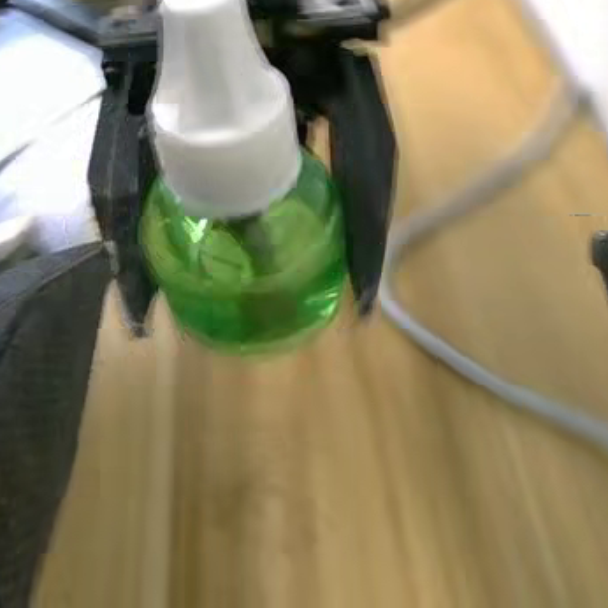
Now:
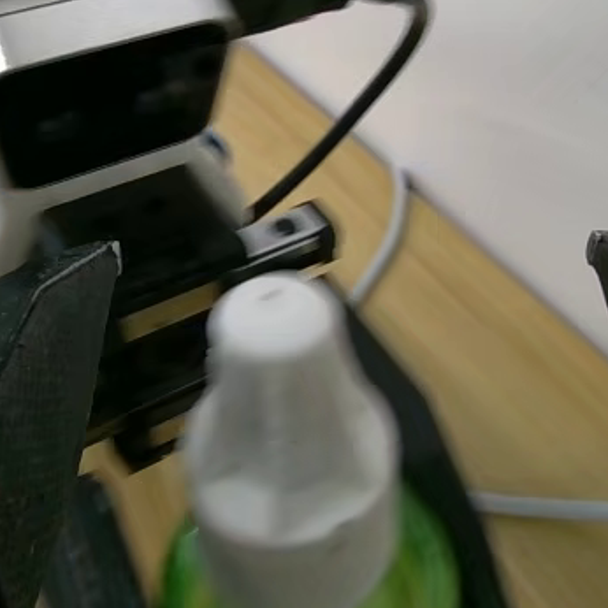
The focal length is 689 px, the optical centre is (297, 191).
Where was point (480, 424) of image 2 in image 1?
[542, 325]
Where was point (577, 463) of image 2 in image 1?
out of view
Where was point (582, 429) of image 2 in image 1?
out of view
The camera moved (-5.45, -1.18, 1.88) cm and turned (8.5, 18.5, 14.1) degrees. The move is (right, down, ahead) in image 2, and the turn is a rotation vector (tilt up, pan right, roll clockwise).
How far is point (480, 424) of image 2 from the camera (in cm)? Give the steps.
In image 1: (542, 325)
Lens distortion: small
Corrected for the turn = (542, 325) rotated by (-8.5, -18.5, -14.1) degrees = (352, 386)
Disparity in x = 352 - 480 = -128 px
Pixels from centre = 352 - 297 = 55 px
Depth = (focal length · move right - pixels from centre · move ahead) / disparity = (689 · (-5.45) - 55 · 1.88) / (-128) = (-3755.05 - 103.4) / (-128) = -3858.45 / (-128) = 30.1 cm
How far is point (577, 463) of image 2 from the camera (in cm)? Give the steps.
In image 1: out of view, so can't triangulate
Depth ≈ 28.5 cm
